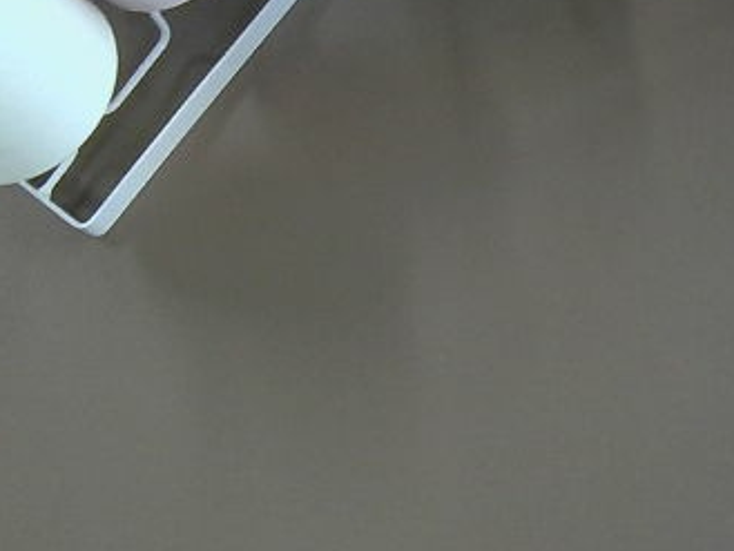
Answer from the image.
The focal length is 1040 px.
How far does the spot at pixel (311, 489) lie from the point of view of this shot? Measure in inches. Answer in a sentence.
The spot at pixel (311, 489) appears at a camera distance of 15.3 in.

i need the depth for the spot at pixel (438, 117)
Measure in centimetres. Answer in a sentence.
Looking through the camera, the spot at pixel (438, 117) is about 40.9 cm away.

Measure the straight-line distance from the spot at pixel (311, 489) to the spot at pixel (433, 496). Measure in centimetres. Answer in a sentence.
The direct distance between the spot at pixel (311, 489) and the spot at pixel (433, 496) works out to 4.6 cm.

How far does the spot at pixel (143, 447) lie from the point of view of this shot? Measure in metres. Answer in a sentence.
From the viewpoint of this photo, the spot at pixel (143, 447) is 0.406 m away.

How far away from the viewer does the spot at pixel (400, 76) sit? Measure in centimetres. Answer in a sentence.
The distance between the lens and the spot at pixel (400, 76) is 41.6 cm.

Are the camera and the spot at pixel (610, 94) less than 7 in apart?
no

